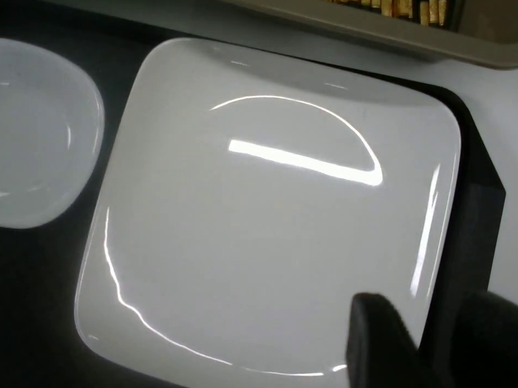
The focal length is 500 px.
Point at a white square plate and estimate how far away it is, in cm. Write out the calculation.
Location: (275, 195)
Opposite edges: (101, 190), (436, 269)
Size in the image = √((436 − 101)² + (269 − 190)²) = 344 px
True size ≈ 24.2 cm
Depth = focal length × true size / size in the image = 500 × 24.2 / 344 = 35.2 cm
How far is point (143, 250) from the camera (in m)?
0.355
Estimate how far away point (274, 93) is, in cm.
36.1
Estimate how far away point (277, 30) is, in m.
0.373
